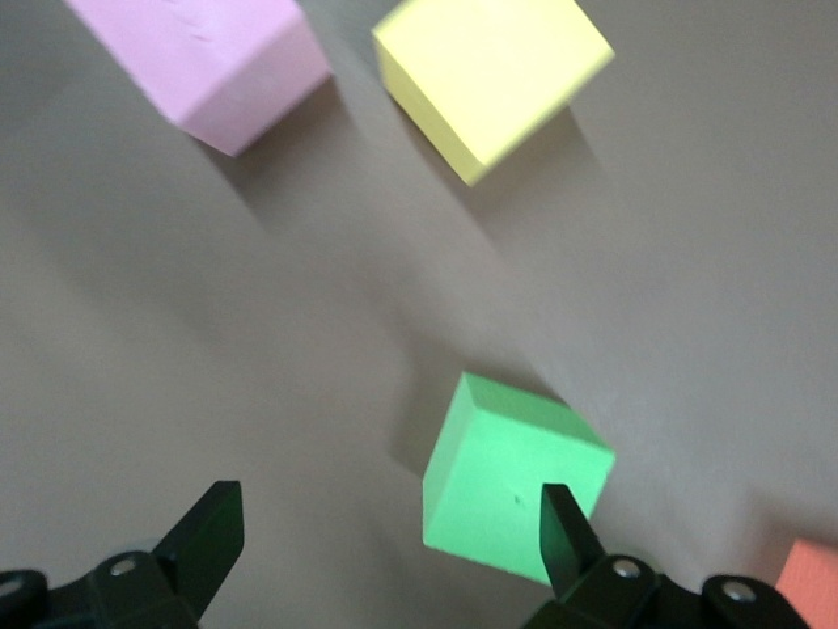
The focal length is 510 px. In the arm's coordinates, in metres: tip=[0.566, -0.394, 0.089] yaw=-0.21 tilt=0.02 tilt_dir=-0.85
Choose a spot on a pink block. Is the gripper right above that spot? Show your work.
Pink block: at (225, 66)
Where the gripper would land: (400, 424)
Gap right in the image ≈ -0.059 m
Gap up in the image ≈ 0.153 m
Image right, in the arm's axes = (cos(yaw), sin(yaw)) = (cos(-0.21), sin(-0.21)) = (0.978, -0.208)
Image up, in the arm's axes = (-sin(yaw), cos(yaw)) = (0.208, 0.978)
Move = gap right × image right + gap up × image up = -0.059 × (0.978, -0.208) + 0.153 × (0.208, 0.978) = (-0.026, 0.162) m
Target = tip + move = (0.566, -0.394) + (-0.026, 0.162) = (0.540, -0.232) m
Distance to move = √((-0.026)² + 0.162²) = 0.164 m
Lined up (within 0.02 m)? 0.164 ≥ 0.02, so no
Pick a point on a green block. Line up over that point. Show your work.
Green block: at (507, 442)
Where the gripper would land: (400, 424)
Gap right in the image ≈ 0.044 m
Gap up in the image ≈ 0.010 m, after correcting for the viewing angle (in raw pixels, the point is below the landing spot)
Image right, in the arm's axes = (cos(yaw), sin(yaw)) = (cos(-0.21), sin(-0.21)) = (0.978, -0.208)
Image up, in the arm's axes = (-sin(yaw), cos(yaw)) = (0.208, 0.978)
Move = gap right × image right + gap up × image up = 0.044 × (0.978, -0.208) + 0.010 × (0.208, 0.978) = (0.045, 0.001) m
Target = tip + move = (0.566, -0.394) + (0.045, 0.001) = (0.611, -0.393) m
Distance to move = √(0.045² + 0.001²) = 0.045 m
Lined up before the move (within 0.02 m)? 0.045 ≥ 0.02, so no
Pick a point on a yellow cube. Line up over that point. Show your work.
Yellow cube: at (481, 71)
Where the gripper would land: (400, 424)
Gap right in the image ≈ 0.034 m
Gap up in the image ≈ 0.149 m
Image right, in the arm's axes = (cos(yaw), sin(yaw)) = (cos(-0.21), sin(-0.21)) = (0.978, -0.208)
Image up, in the arm's axes = (-sin(yaw), cos(yaw)) = (0.208, 0.978)
Move = gap right × image right + gap up × image up = 0.034 × (0.978, -0.208) + 0.149 × (0.208, 0.978) = (0.064, 0.139) m
Target = tip + move = (0.566, -0.394) + (0.064, 0.139) = (0.630, -0.255) m
Distance to move = √(0.064² + 0.139²) = 0.153 m
Lined up before the move (within 0.02 m)? 0.153 ≥ 0.02, so no
